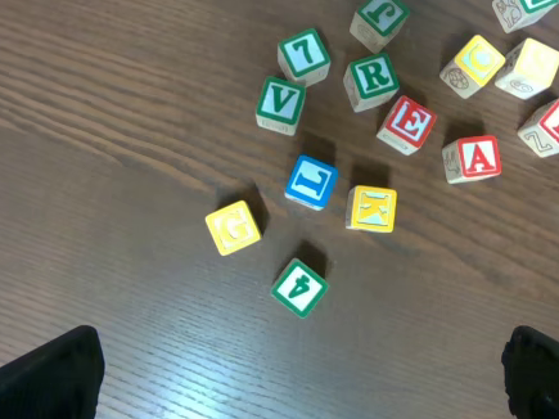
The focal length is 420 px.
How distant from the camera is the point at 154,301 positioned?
317 millimetres

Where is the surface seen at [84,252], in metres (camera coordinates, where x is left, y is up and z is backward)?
(0.146, -0.032, -0.320)

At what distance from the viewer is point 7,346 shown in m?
0.315

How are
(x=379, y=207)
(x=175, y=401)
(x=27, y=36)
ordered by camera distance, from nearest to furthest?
(x=379, y=207), (x=175, y=401), (x=27, y=36)

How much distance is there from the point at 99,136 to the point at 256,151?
121 millimetres

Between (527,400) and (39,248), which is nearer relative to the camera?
(527,400)

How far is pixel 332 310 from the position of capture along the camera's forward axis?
316mm

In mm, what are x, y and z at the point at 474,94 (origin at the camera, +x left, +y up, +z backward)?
(-158, 93, -327)

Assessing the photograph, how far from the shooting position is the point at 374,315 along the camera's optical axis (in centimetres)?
31.6

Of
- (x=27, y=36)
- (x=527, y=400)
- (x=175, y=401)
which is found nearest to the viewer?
(x=527, y=400)

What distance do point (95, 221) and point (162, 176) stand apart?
6.0 centimetres

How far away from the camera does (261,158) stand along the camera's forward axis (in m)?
0.324

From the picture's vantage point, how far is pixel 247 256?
1.047ft

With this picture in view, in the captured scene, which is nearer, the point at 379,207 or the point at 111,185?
the point at 379,207

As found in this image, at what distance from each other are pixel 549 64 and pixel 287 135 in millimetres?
203

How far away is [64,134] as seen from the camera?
327 mm

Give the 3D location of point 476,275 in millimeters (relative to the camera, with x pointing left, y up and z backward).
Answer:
(-153, -51, -317)

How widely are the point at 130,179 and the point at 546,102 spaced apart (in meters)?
0.338

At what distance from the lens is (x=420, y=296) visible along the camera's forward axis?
316 millimetres

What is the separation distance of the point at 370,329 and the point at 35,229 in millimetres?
264

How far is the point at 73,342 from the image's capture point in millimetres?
88

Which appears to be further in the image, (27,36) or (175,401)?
(27,36)

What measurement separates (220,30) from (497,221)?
267mm
